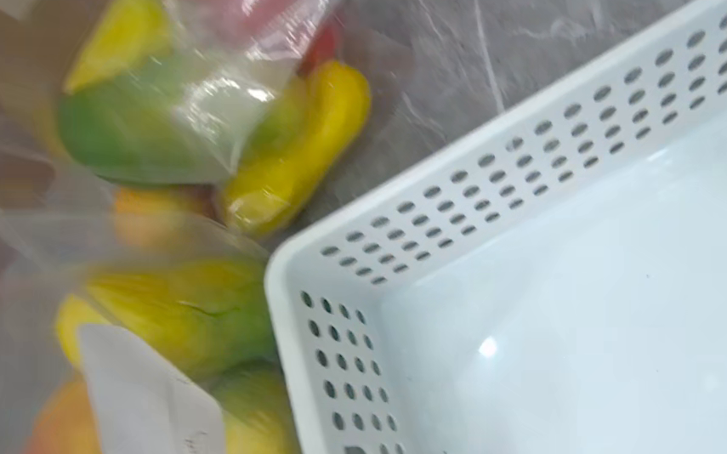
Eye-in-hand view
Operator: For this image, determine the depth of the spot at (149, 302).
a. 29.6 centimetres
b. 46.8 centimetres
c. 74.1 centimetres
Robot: a
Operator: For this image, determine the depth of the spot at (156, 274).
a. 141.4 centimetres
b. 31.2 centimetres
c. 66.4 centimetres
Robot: b
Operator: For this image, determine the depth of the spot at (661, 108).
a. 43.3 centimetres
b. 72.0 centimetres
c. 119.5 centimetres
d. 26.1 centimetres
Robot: d
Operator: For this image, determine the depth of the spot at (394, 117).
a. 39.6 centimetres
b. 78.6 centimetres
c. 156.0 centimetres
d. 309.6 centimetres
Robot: a
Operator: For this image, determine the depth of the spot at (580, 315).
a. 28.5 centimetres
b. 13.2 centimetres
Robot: a
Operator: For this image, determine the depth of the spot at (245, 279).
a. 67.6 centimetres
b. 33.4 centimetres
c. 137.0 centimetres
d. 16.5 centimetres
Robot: b
